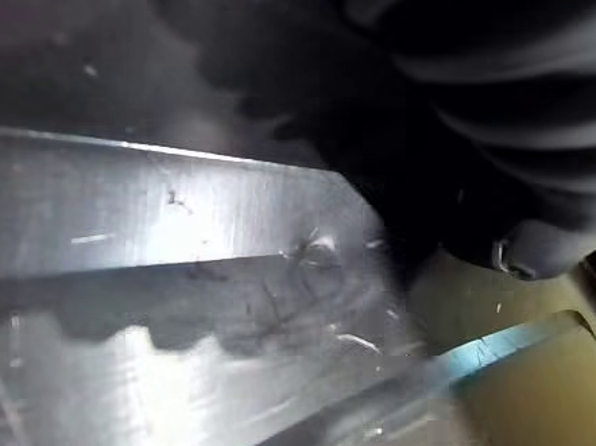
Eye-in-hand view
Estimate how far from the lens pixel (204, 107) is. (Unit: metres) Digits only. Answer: 0.084
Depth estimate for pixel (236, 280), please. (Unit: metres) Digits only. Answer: 0.082
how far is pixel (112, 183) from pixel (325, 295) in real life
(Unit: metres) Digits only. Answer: 0.046
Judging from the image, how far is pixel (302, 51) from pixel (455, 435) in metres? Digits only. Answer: 0.086
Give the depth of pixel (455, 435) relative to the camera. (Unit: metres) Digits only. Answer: 0.088
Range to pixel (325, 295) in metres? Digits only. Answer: 0.089
